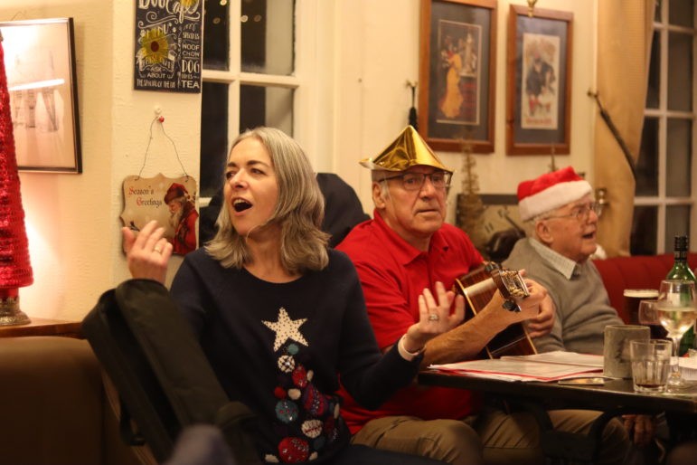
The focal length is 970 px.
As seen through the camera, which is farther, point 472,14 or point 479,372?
point 472,14

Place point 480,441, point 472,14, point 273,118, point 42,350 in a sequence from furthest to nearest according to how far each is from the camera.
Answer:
point 472,14 > point 273,118 > point 480,441 > point 42,350

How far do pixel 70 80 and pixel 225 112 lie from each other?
0.76 metres

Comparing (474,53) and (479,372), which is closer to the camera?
(479,372)

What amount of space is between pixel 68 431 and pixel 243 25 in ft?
5.98

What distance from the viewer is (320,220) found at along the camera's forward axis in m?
2.79

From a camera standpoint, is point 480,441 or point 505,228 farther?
point 505,228

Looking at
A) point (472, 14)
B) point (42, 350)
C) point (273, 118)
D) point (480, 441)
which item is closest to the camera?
point (42, 350)

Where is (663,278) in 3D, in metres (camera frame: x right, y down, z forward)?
(1.52, 0.22, 4.70)

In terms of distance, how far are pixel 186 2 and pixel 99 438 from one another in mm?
1358

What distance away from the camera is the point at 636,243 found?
5.54 m

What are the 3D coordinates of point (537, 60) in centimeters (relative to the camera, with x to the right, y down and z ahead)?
(94, -86, 486)

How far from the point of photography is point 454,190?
4508 mm

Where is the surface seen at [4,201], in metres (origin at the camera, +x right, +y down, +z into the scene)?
(-0.98, -0.09, 2.78)

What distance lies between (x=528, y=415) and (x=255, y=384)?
1.06 meters

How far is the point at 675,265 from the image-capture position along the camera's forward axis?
3.32 m

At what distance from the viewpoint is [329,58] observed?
12.8 feet

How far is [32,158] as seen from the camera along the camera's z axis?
121 inches

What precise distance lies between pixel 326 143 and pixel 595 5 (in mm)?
2016

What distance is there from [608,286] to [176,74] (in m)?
2.28

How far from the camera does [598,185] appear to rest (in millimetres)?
5117

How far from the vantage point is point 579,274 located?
12.5ft

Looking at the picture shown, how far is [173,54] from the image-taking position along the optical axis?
298cm
